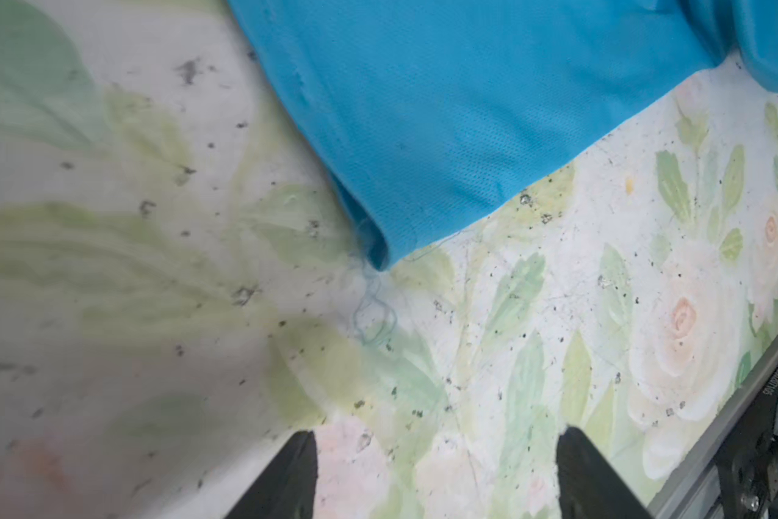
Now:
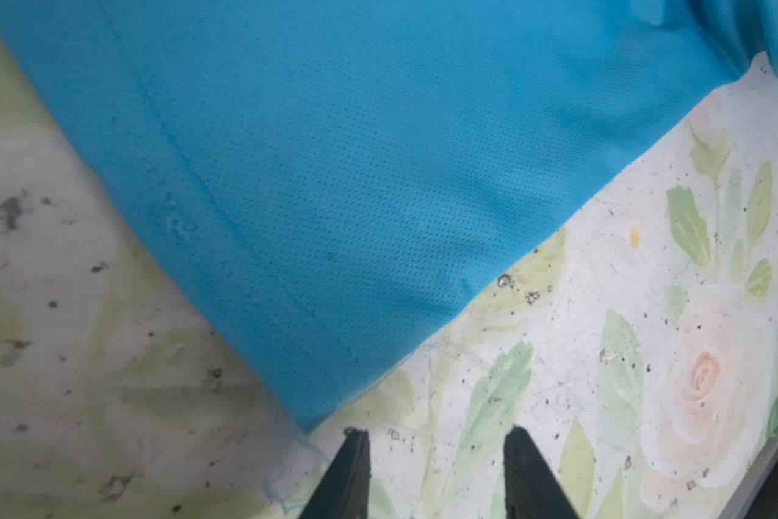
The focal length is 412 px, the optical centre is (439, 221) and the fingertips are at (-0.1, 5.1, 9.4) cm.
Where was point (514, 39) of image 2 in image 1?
[540, 4]
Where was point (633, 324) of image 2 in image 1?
[625, 259]
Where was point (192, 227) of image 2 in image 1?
[313, 100]
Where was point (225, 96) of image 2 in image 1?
[334, 11]
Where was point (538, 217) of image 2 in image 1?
[555, 147]
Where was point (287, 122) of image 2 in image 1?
[375, 38]
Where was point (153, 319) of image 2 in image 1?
[275, 172]
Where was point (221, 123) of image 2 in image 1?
[331, 30]
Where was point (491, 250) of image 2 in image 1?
[519, 164]
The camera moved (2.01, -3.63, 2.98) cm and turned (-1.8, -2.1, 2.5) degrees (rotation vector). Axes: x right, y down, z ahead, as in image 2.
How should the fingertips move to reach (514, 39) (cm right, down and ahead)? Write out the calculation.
Match in image 1: (540, 4)
Lens distortion: small, but non-square pixels can throw off triangulation
Depth by eye ≈ 14.1 cm
Right of the camera ≈ 2.6 cm
Down from the camera ≈ -5.8 cm
Offset = (right, down, depth) - fingertips = (2.6, -5.8, 14.1) - (-0.1, 5.1, 9.4) = (2.7, -10.9, 4.7) cm
Between the fingers? no
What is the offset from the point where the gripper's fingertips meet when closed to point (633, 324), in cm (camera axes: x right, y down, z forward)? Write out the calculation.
Match in image 1: (625, 259)
Lens distortion: small
Corrected for the turn = (625, 259) rotated by (1.8, 2.1, -2.5) degrees = (644, 238)
Parallax in y = 238 - 324 = -86 px
Pixels from centre = 238 - 221 = 17 px
Depth = (focal length × move down - pixels from centre × move ahead) / parallax = (412 × (-3.63) - 17 × 2.98) / (-86) = (-1495.56 - 50.66) / (-86) = -1546.22 / (-86) = 18.0 cm
Right of the camera ≈ 8.5 cm
Down from the camera ≈ 4.2 cm
Offset = (right, down, depth) - fingertips = (8.5, 4.2, 18.0) - (-0.1, 5.1, 9.4) = (8.6, -0.9, 8.6) cm
Between the fingers? no
